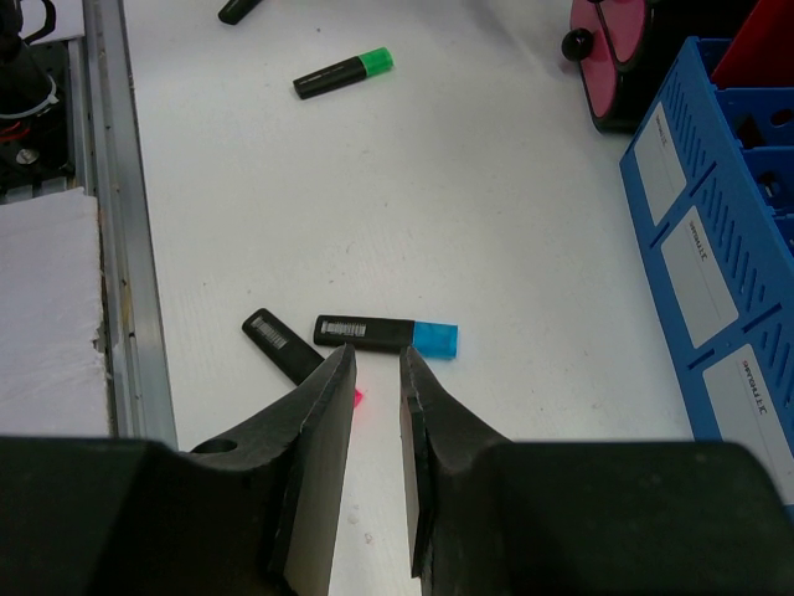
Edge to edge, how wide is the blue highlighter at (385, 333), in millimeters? Approx. 24 millimeters.
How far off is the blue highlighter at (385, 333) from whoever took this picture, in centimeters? Approx. 35.4 centimeters.
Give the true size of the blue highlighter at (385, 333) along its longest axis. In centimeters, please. Approx. 10.6 centimeters.
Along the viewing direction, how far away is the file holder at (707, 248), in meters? Approx. 0.316 meters.
